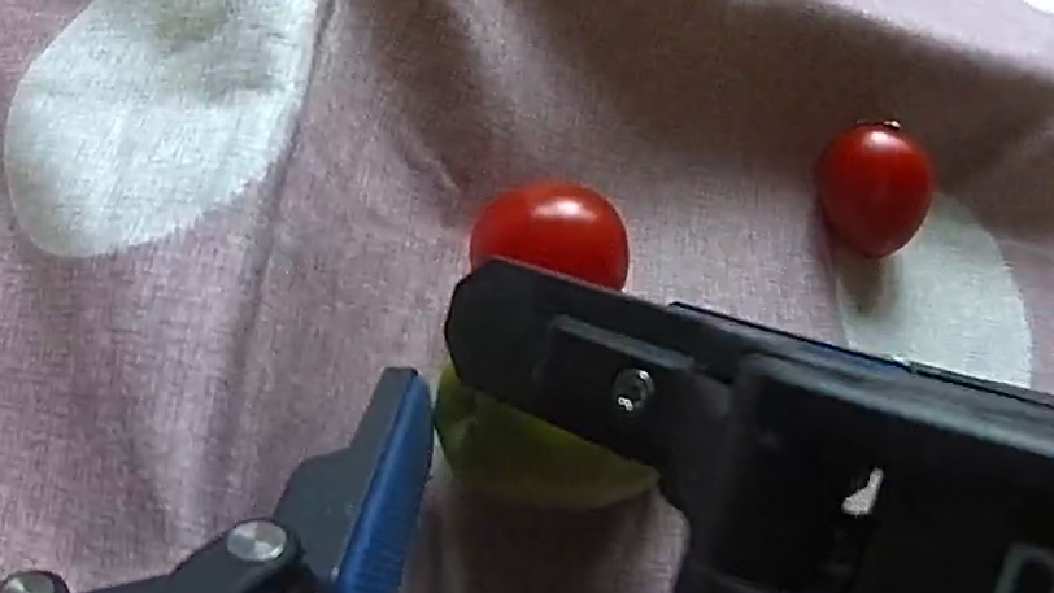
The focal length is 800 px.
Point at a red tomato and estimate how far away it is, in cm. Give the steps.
Position in the image: (557, 226)
Opposite edges: (477, 217), (627, 240)
Size in the image = √((627 − 477)² + (240 − 217)²) = 152 px
Physical size ≈ 2.6 cm
Depth = focal length × physical size / size in the image = 800 × 2.6 / 152 = 13.7 cm
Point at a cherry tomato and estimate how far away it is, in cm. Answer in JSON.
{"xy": [875, 179], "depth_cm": 17.2}
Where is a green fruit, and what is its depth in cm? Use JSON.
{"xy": [506, 454], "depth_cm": 11.0}
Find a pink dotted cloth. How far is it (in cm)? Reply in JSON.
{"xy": [46, 68], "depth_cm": 12.7}
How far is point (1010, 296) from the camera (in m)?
0.19
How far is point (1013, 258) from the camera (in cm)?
20.1
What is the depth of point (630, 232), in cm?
16.5
